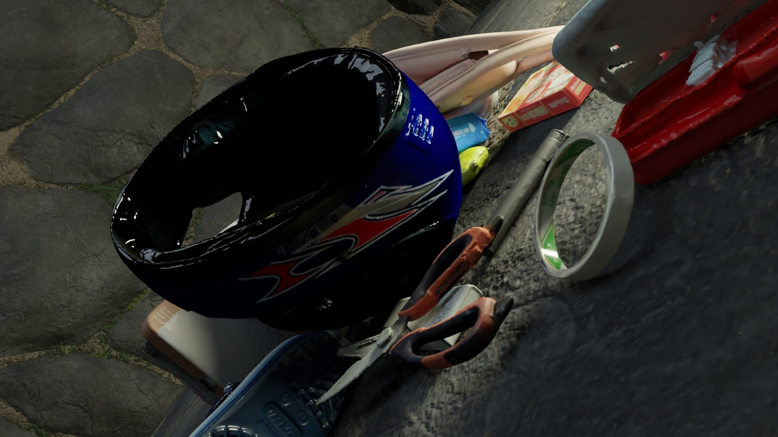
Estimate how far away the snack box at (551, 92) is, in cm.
60.4
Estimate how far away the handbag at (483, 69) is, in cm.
68.1
